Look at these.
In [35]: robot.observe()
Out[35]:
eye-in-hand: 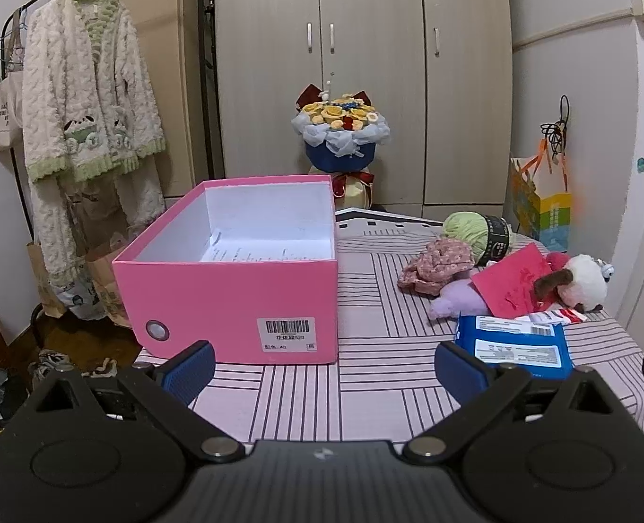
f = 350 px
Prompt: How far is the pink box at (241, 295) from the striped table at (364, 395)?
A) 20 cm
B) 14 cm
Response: B)

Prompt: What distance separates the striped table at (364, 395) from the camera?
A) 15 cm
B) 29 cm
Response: B)

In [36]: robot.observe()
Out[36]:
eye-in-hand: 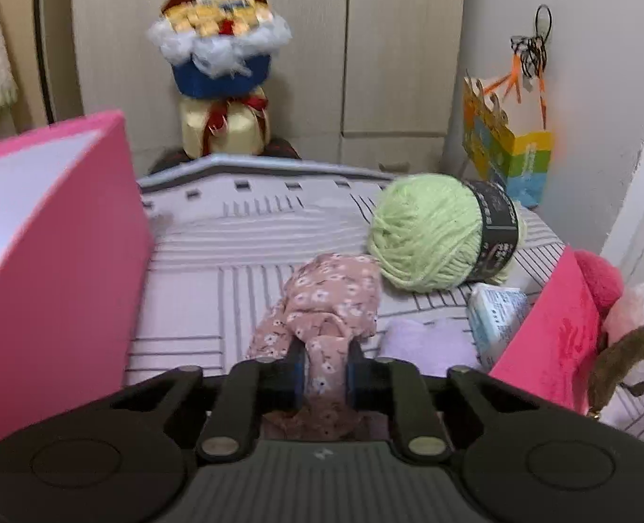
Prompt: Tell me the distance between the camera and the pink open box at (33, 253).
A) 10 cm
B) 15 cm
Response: A)

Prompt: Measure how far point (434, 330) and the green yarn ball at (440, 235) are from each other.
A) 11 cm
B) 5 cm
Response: B)

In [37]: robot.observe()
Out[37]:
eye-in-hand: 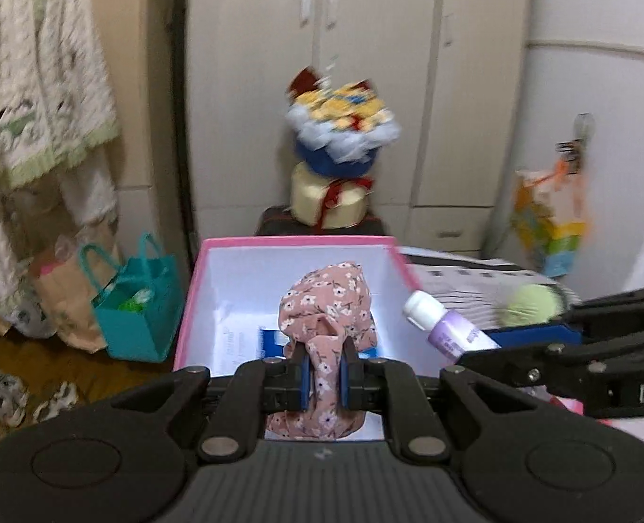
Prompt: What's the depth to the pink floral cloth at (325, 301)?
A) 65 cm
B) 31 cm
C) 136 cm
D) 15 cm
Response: D)

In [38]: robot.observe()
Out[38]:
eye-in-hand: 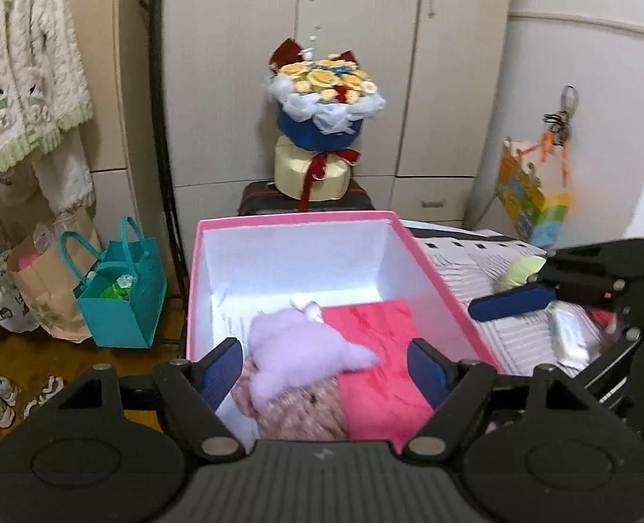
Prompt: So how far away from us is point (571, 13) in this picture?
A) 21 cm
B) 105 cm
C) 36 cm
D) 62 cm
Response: D)

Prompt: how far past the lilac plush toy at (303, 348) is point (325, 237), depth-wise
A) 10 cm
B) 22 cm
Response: A)

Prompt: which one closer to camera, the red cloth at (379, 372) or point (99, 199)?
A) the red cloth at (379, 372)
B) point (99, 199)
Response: A)

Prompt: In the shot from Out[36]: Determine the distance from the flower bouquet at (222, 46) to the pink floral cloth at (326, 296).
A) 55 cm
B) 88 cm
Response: A)

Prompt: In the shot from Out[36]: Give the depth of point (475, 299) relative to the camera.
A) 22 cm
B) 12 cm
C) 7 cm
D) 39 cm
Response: A)

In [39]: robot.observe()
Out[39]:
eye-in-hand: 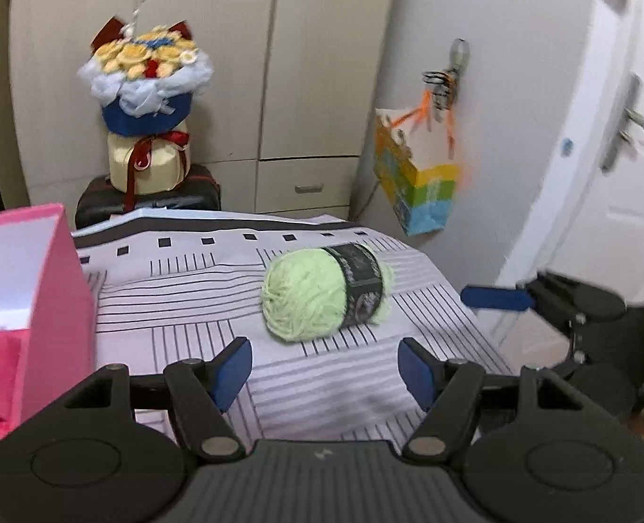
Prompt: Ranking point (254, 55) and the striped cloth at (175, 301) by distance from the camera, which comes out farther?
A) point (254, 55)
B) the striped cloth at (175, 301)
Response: A)

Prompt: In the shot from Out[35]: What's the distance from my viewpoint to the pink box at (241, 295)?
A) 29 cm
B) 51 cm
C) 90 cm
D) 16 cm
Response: A)

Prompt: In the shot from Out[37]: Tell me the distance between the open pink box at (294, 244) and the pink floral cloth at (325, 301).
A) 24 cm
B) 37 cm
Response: A)

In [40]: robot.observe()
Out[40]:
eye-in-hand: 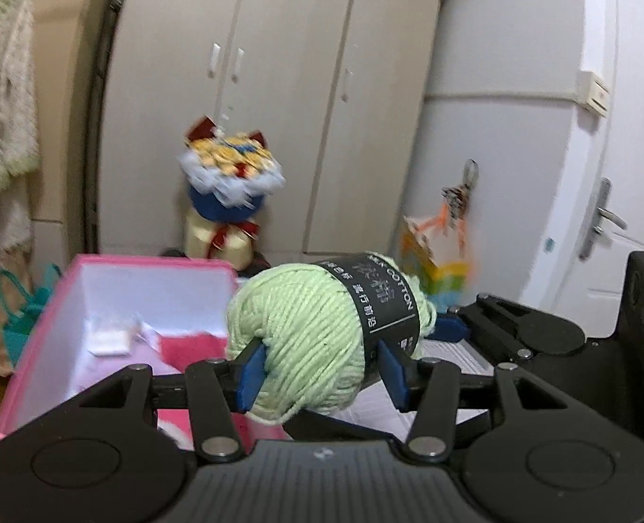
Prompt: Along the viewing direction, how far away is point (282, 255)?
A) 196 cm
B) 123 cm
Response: B)

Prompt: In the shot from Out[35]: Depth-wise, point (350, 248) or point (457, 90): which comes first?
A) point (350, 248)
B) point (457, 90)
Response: A)

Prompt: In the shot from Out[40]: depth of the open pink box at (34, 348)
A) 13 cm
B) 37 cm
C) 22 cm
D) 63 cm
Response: C)

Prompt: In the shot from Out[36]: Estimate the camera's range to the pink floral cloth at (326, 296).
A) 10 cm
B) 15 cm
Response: B)

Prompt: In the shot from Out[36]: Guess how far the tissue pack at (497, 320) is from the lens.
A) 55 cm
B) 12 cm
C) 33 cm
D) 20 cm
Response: D)

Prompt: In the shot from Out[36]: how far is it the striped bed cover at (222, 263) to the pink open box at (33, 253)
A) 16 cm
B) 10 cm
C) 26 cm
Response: A)

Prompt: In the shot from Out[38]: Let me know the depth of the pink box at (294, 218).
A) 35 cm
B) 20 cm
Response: A)

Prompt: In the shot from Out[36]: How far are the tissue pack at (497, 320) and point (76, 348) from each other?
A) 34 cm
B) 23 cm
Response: B)

